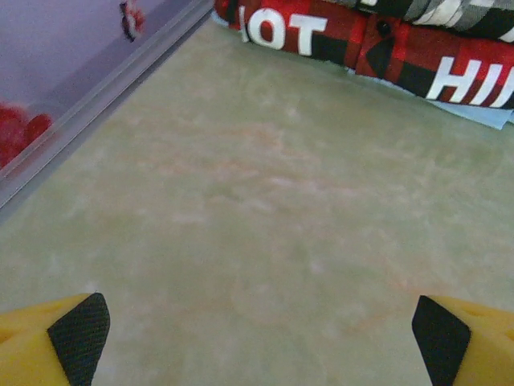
<question>What's the left-right separation from the fingertips to the checked shirt located at (450, 12)? Answer in a sentence.</question>
<answer>It comes to 129mm to the right.</answer>
<question>Looking at the image, how far left or right of the fingertips is the plaid shirt located at (345, 40)? Answer in a sentence.</question>
<answer>It's 65mm to the right.</answer>
<question>how far ahead along the gripper direction is the plaid shirt located at (345, 40)
Tell me briefly.</question>
<answer>210mm along the approach axis.</answer>
<question>Is the gripper going to be short of the checked shirt located at (450, 12) even after moving 400mm in the direction it points?</question>
<answer>no</answer>
